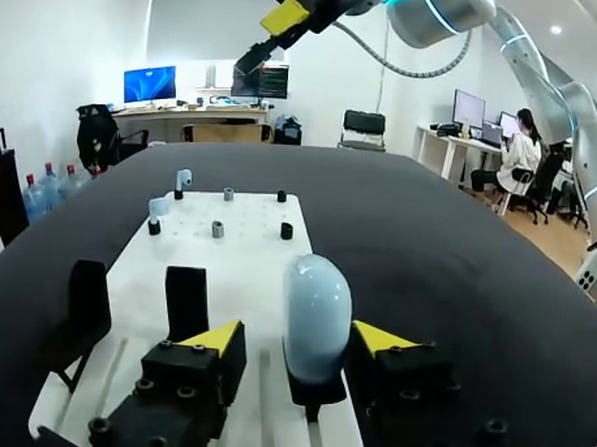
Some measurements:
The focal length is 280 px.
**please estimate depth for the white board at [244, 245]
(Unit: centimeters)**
approximately 22.5cm

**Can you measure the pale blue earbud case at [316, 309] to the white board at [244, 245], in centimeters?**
approximately 14.4cm

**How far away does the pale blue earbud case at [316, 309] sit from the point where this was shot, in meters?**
approximately 0.091m

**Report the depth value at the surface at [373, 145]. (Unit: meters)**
approximately 1.976m

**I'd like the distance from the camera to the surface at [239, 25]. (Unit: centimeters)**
approximately 218.2cm

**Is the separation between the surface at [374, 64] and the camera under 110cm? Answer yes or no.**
no

